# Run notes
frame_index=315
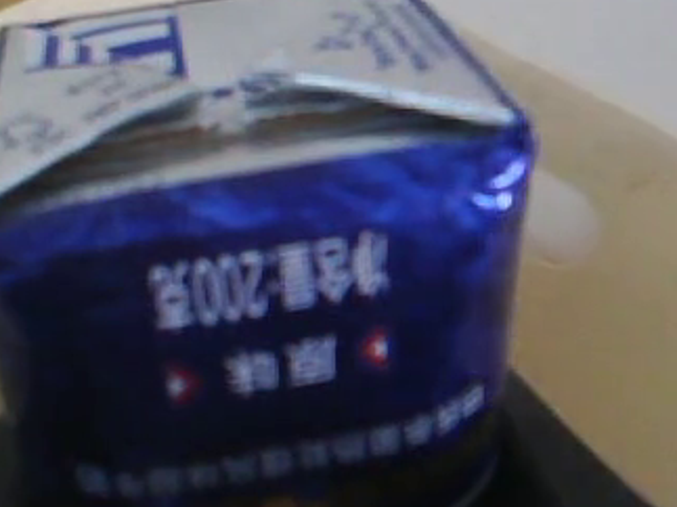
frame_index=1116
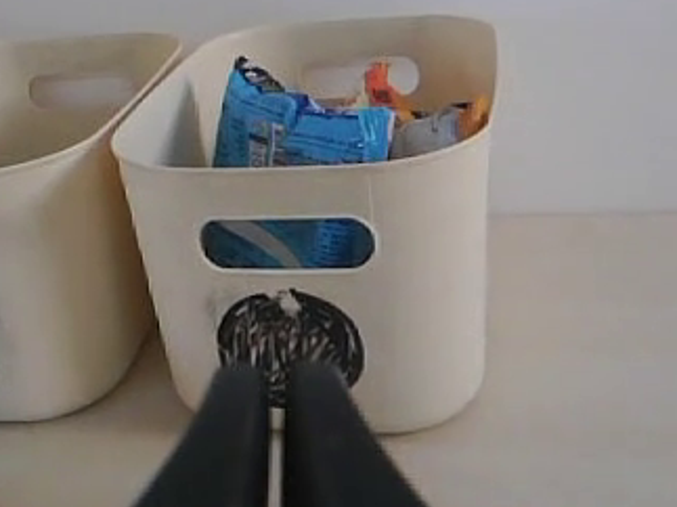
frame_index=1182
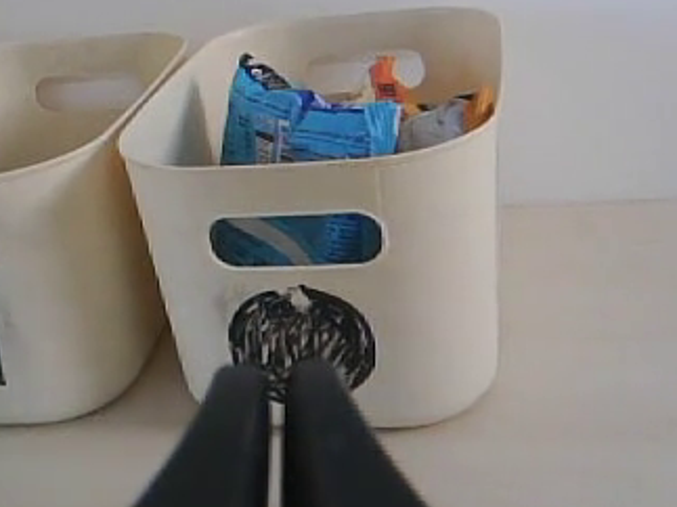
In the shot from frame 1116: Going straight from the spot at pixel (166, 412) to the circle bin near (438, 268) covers 0.172 metres.
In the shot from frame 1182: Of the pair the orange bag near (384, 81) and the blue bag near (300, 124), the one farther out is the orange bag.
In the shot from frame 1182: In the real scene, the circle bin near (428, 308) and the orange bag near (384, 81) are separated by 0.175 metres, point to point.
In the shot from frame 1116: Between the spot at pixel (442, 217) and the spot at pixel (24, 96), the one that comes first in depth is the spot at pixel (442, 217).
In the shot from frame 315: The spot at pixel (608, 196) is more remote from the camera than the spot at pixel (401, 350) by 0.173 metres.
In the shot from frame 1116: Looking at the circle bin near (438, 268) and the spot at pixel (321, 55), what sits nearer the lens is the circle bin near (438, 268).
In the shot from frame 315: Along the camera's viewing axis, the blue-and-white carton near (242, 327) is 0.074 metres out.
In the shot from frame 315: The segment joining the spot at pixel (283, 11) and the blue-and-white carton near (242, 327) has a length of 0.034 metres.
